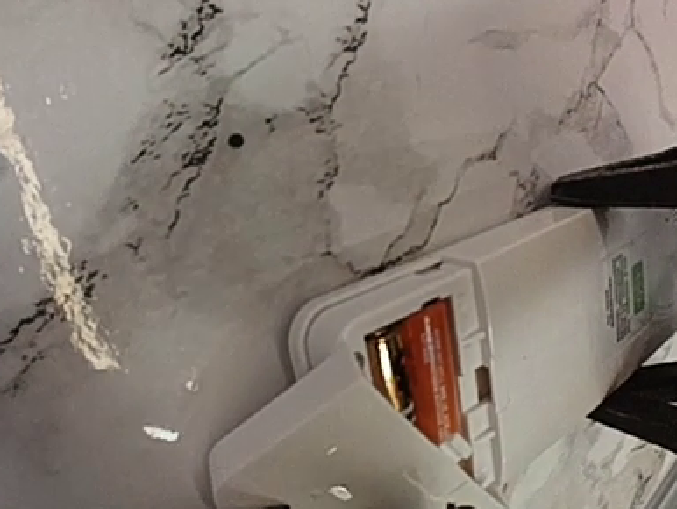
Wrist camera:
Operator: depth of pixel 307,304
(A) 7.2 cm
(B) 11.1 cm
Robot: (B) 11.1 cm
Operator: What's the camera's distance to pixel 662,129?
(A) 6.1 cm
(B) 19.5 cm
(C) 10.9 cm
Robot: (B) 19.5 cm
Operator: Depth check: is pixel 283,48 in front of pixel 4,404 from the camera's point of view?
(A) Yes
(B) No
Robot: (B) No
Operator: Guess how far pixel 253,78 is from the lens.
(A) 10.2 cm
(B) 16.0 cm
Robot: (A) 10.2 cm
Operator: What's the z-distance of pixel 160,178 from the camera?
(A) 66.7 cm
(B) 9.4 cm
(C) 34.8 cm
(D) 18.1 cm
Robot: (B) 9.4 cm
